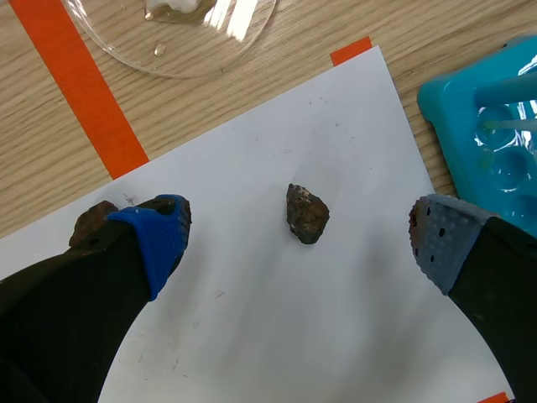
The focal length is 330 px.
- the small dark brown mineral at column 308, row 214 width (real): 0.019 metres
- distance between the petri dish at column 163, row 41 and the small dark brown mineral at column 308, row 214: 0.099 metres
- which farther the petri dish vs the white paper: the white paper
